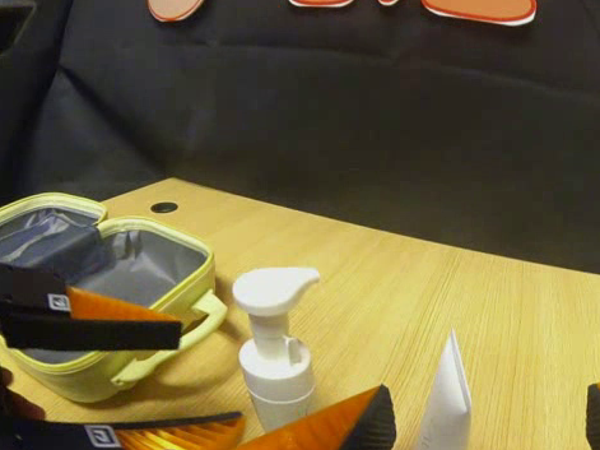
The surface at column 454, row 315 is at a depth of 431 millimetres.
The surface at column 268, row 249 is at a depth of 602 millimetres.
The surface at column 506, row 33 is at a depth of 393 millimetres.
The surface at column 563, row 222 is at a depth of 473 millimetres.
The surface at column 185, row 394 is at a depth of 343 millimetres.
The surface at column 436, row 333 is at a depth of 406 millimetres.
